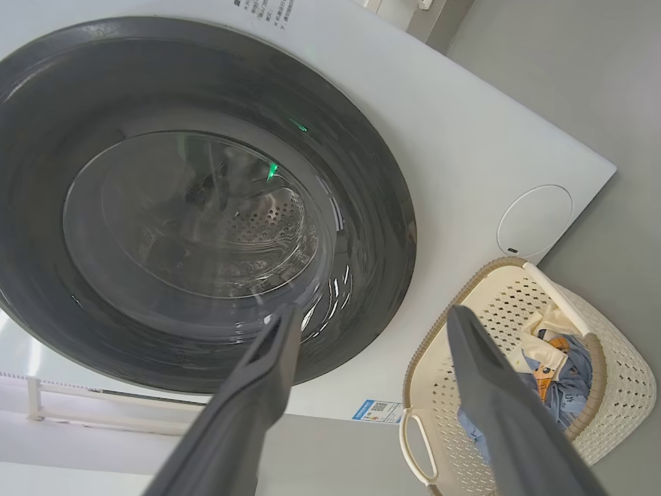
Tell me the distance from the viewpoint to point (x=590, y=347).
300 mm.
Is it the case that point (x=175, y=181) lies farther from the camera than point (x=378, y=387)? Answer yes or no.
No.
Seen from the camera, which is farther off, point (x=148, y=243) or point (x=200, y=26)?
Point (x=148, y=243).
